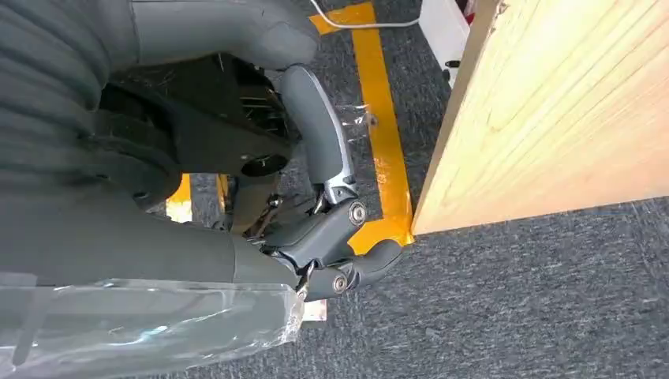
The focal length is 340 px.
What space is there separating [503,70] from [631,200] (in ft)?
2.24

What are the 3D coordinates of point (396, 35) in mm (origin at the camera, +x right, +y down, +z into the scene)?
(146, -373, 809)

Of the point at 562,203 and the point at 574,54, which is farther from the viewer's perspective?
the point at 562,203

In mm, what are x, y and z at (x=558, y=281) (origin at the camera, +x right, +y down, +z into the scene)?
(415, 167, 629)

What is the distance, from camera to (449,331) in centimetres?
63.8

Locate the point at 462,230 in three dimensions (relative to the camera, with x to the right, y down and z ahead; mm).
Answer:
(253, 77, 675)

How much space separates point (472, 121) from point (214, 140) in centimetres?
18.9

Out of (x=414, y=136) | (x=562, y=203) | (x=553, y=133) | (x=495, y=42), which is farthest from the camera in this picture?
(x=414, y=136)

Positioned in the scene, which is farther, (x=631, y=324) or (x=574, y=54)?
(x=631, y=324)

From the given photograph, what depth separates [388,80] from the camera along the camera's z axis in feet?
2.57

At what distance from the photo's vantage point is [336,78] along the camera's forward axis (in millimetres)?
800

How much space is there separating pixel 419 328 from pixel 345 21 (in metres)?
0.71

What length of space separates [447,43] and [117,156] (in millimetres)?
717

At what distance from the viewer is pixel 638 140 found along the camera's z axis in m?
0.28

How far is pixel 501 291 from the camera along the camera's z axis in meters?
0.64

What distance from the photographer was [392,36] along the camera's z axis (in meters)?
0.81

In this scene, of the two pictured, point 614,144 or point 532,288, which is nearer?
point 614,144

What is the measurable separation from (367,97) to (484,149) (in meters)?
0.56

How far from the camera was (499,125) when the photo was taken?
21.0 cm

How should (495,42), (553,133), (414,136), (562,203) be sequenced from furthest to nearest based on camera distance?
1. (414,136)
2. (562,203)
3. (553,133)
4. (495,42)

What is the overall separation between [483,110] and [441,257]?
53.0cm

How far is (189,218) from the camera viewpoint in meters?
0.77

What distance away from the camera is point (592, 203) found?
0.60 meters
